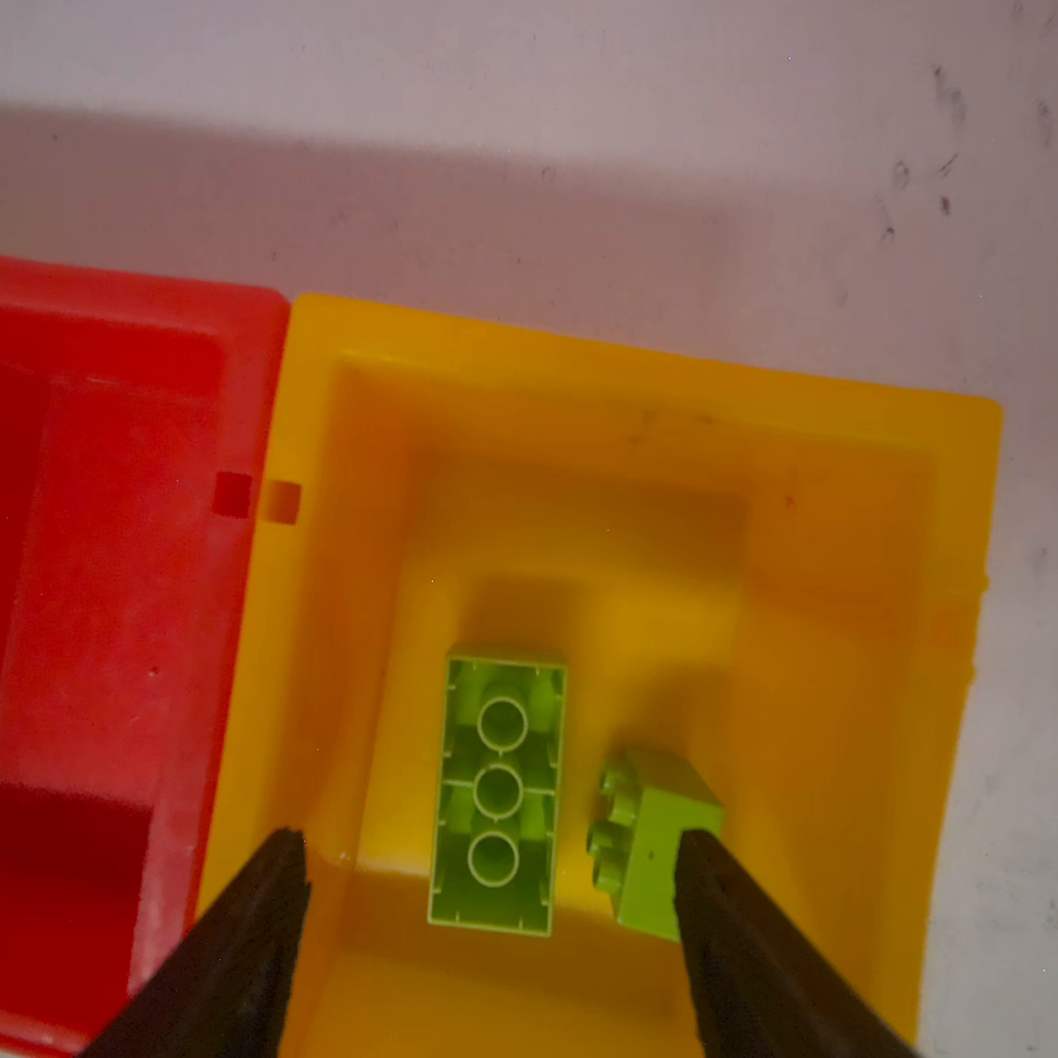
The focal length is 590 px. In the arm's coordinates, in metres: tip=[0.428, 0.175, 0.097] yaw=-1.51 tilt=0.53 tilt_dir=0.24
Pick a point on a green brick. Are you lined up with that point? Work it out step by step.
Green brick: at (506, 691)
Where the gripper would land: (500, 750)
Error right in the picture: about 0.002 m
Error up in the picture: about 0.014 m
Picture right, in the arm's axes = (cos(yaw), sin(yaw)) = (cos(-1.51), sin(-1.51)) = (0.061, -0.998)
Picture up, in the arm's axes = (-sin(yaw), cos(yaw)) = (0.998, 0.061)
Move = error right * picture right + error up * picture up = 0.002 * (0.061, -0.998) + 0.014 * (0.998, 0.061) = (0.014, -0.001) m
New position = tip + move = (0.428, 0.175) + (0.014, -0.001) = (0.442, 0.174) m
Length of the move = sqrt(0.014^2 + (-0.001)^2) = 0.014 m
Lined up (within 0.02 m)? 0.014 < 0.02, so yes
